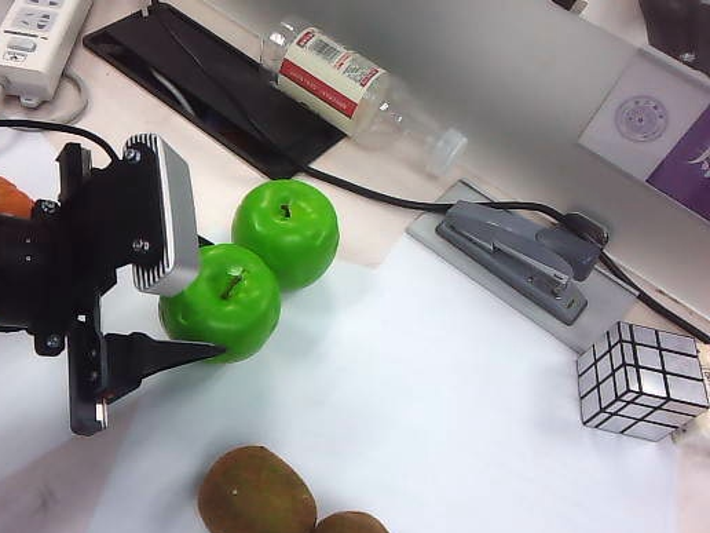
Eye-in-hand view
For someone standing in front of the camera and facing it, is the power strip to their right or left?
=> right
Asked to hand over the right-hand one of the two as seen in the picture, which would you give, the grey stapler or the power strip?
=> the grey stapler
Hauling the grey stapler over to the plastic bottle at pixel x=335, y=81, which side of the grey stapler is the leading side, right or left?
=> left
Using the usual image convention with the origin at the top-left corner, which has a smaller row index: the grey stapler or the plastic bottle at pixel x=335, y=81?
=> the plastic bottle
